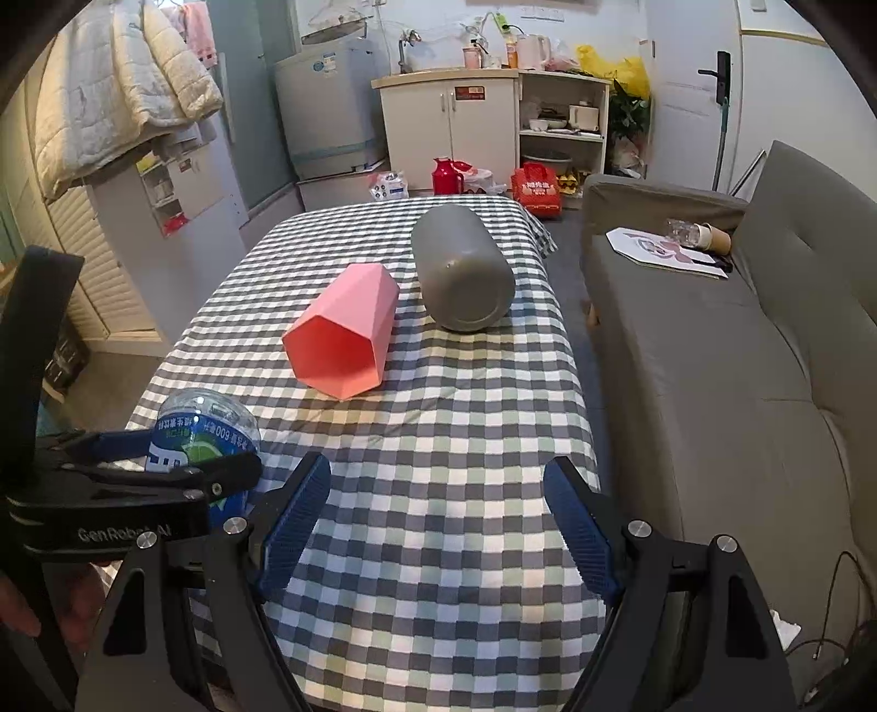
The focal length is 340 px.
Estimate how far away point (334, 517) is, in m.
0.168
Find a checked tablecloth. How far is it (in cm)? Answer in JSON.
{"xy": [439, 438], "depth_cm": 19.5}
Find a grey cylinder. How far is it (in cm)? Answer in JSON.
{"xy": [462, 271], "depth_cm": 21.9}
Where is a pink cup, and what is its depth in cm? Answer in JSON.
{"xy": [342, 331], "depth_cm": 18.8}
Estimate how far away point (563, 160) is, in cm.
150.4
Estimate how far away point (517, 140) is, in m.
1.423
